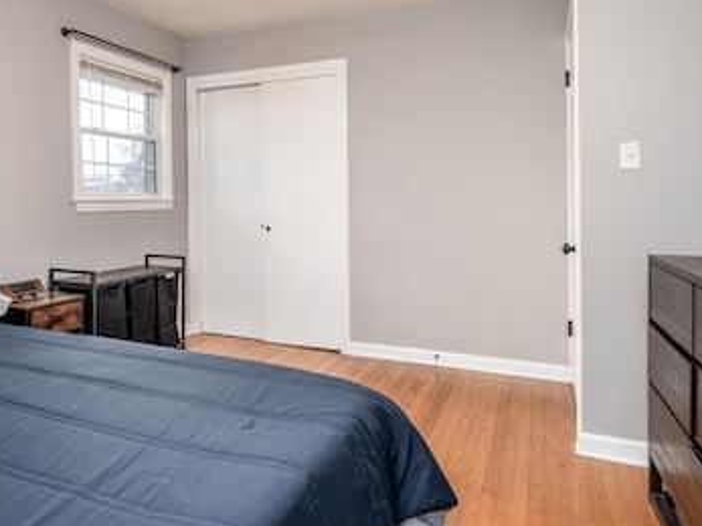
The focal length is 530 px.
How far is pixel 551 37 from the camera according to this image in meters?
3.58

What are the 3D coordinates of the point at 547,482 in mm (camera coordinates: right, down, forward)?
(759, 886, 2537)

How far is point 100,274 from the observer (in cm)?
321

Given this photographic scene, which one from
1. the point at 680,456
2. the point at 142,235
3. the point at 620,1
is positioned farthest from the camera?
the point at 142,235

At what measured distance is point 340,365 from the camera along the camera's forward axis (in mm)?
3903

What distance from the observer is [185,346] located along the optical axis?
3947 mm

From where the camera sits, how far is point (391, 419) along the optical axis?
1.64 meters

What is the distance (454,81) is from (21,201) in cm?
294

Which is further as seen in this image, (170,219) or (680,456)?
(170,219)

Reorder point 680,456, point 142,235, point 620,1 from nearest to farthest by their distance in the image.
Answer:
1. point 680,456
2. point 620,1
3. point 142,235

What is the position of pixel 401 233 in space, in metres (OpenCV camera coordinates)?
(0.32, -0.24, 4.00)

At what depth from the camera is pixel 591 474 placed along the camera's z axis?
2642mm

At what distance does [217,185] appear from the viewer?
436 cm

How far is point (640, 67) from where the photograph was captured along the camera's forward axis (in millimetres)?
2523

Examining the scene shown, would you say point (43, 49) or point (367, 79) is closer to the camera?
point (43, 49)

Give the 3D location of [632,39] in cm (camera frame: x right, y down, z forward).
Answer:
(118, -99, 251)

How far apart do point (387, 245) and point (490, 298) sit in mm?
760

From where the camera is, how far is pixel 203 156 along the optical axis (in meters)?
4.34

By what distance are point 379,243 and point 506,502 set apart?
2046 millimetres

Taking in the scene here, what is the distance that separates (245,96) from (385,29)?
4.01 ft

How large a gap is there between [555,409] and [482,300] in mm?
824

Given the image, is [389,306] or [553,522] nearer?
[553,522]

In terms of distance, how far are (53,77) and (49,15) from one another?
0.38 metres
